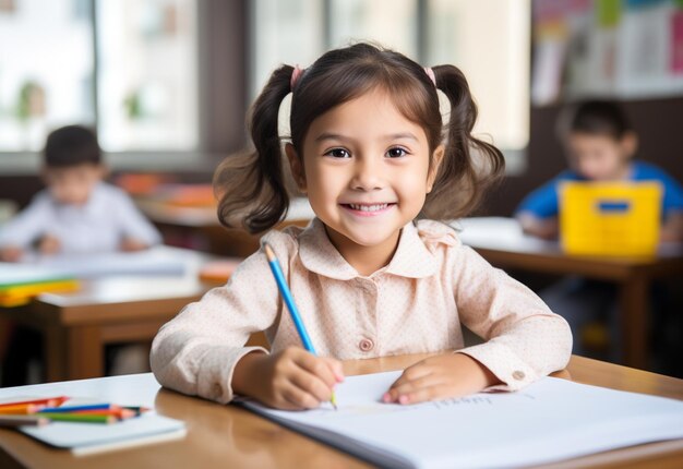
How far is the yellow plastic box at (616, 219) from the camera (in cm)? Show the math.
Opposite edges: (558, 219), (661, 219)
Actual span across the line of sight ≈ 28.8 cm
Apparent span = 661 − 558 = 103 px
Focal length ≈ 980 px
Depth = focal length × actual span ÷ apparent span = 980 × 28.8 ÷ 103 = 274.0 cm
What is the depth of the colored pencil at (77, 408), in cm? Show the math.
Opposite edges: (38, 411), (117, 406)
Actual span across the line of sight ≈ 6.9 cm
Apparent span = √((117 − 38)² + (411 − 406)²) = 79 px
Depth = focal length × actual span ÷ apparent span = 980 × 6.9 ÷ 79 = 85.6 cm
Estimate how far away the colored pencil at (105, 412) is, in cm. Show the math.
Opposite edges: (71, 413), (136, 413)
Actual span across the line of sight ≈ 5.6 cm
Apparent span = 136 − 71 = 65 px
Depth = focal length × actual span ÷ apparent span = 980 × 5.6 ÷ 65 = 84.4 cm
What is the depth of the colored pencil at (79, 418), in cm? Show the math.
Opposite edges: (42, 416), (117, 419)
Actual span across the line of sight ≈ 6.4 cm
Apparent span = √((117 − 42)² + (419 − 416)²) = 75 px
Depth = focal length × actual span ÷ apparent span = 980 × 6.4 ÷ 75 = 83.6 cm
